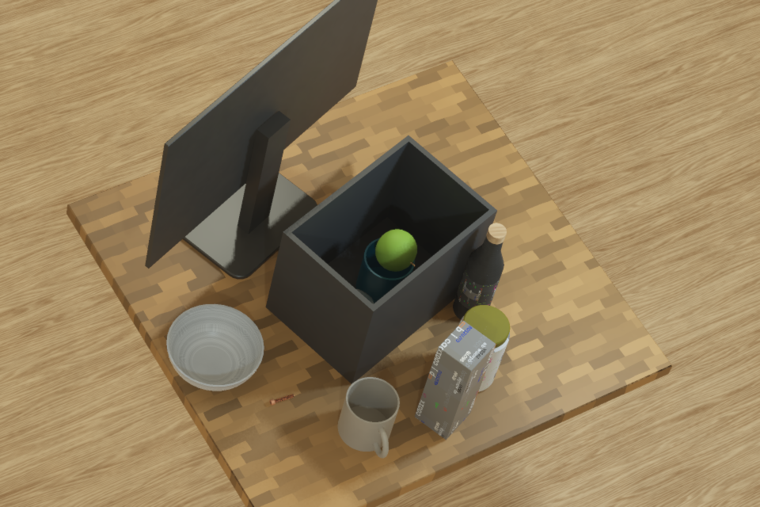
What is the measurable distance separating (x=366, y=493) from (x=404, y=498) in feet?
2.934

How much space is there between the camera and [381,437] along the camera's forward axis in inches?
160.48

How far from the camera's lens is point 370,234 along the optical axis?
438.5cm

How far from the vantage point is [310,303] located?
4.157 meters

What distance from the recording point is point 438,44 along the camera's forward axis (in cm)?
565.0

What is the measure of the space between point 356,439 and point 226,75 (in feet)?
5.156

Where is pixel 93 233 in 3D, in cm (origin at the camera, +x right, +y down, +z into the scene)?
(-48.0, -3.4, 429.6)

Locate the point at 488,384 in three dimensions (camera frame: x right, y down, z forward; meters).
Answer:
(0.180, 0.216, 4.235)

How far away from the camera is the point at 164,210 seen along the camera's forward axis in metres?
4.009

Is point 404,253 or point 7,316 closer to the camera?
point 404,253

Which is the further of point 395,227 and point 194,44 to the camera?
point 194,44

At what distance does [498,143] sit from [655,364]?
50.6 centimetres

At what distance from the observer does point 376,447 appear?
13.521 feet

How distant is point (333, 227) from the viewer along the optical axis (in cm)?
423.5

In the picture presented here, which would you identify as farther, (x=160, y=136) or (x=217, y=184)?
(x=160, y=136)

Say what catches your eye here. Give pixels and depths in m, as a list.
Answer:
- box (454,379): 4.051 m
- bowl (214,347): 4.203 m

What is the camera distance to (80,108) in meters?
5.390

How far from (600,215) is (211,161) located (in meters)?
1.592
